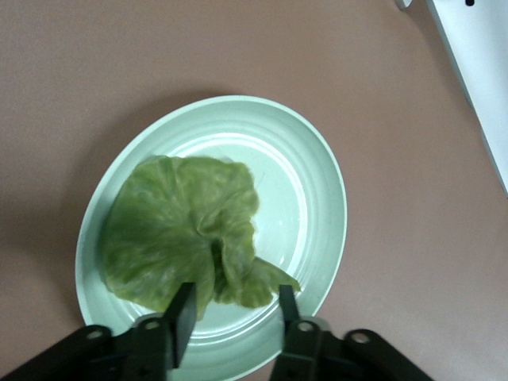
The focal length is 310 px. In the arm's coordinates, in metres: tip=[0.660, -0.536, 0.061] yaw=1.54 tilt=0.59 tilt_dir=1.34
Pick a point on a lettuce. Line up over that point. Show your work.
Lettuce: pixel (182, 237)
Spot straight below the gripper: (200, 276)
Offset right in the picture ≈ -0.010 m
Offset up in the picture ≈ 0.028 m
Picture right, in the arm's axes = (cos(yaw), sin(yaw)) = (cos(1.54), sin(1.54)) = (0.031, 1.000)
Picture up, in the arm's axes = (-sin(yaw), cos(yaw)) = (-1.000, 0.031)
Move = offset right * picture right + offset up * picture up = -0.010 * (0.031, 1.000) + 0.028 * (-1.000, 0.031) = (-0.028, -0.009) m
Target = tip + move = (0.660, -0.536) + (-0.028, -0.009) = (0.632, -0.545) m
Distance to move = sqrt((-0.028)^2 + (-0.009)^2) = 0.029 m
Lined up before the move (within 0.02 m)? 0.029 >= 0.02, so no
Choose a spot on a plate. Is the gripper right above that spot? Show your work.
Plate: pixel (325, 182)
Spot straight below the gripper: (200, 276)
Offset right in the picture ≈ 0.105 m
Offset up in the picture ≈ 0.052 m
Picture right, in the arm's axes = (cos(yaw), sin(yaw)) = (cos(1.54), sin(1.54)) = (0.031, 1.000)
Picture up, in the arm's axes = (-sin(yaw), cos(yaw)) = (-1.000, 0.031)
Move = offset right * picture right + offset up * picture up = 0.105 * (0.031, 1.000) + 0.052 * (-1.000, 0.031) = (-0.049, 0.107) m
Target = tip + move = (0.660, -0.536) + (-0.049, 0.107) = (0.611, -0.429) m
Distance to move = sqrt((-0.049)^2 + 0.107^2) = 0.118 m
Lined up (within 0.02 m)? 0.118 >= 0.02, so no
